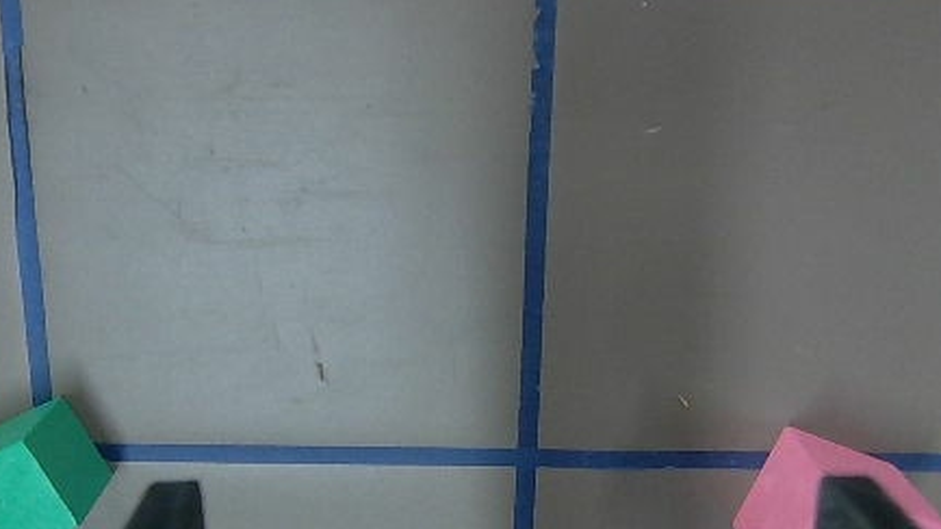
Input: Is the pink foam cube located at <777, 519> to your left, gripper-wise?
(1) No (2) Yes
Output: 1
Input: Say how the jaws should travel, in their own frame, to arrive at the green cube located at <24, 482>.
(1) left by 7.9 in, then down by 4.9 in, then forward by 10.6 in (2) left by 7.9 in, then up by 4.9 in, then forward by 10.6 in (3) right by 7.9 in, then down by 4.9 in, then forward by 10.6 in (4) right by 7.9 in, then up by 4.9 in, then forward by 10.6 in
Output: 1
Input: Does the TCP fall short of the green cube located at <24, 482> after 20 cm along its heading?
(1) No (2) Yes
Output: 2
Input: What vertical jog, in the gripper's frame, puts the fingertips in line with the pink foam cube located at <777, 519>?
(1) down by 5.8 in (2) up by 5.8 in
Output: 1
